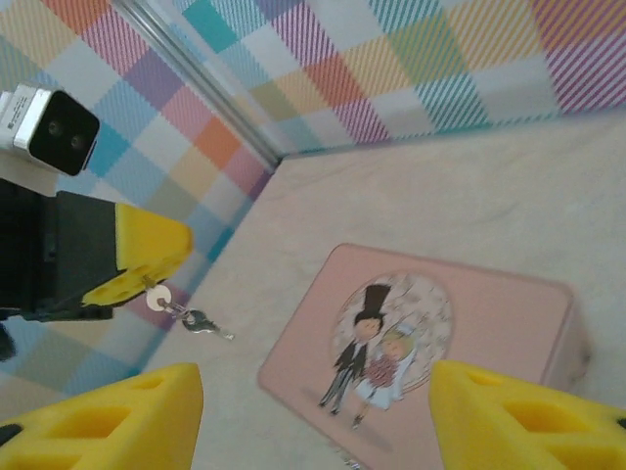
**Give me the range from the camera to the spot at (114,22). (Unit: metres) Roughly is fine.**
Depth: 0.70 metres.

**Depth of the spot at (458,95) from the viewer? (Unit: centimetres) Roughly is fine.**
Approximately 54 centimetres.

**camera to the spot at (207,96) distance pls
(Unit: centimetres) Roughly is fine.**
82 centimetres.

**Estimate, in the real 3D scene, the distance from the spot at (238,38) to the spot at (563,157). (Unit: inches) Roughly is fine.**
It's about 21 inches.

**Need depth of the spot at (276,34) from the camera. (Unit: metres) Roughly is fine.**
0.62 metres, roughly.

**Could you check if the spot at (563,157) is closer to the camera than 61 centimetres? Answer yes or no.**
yes

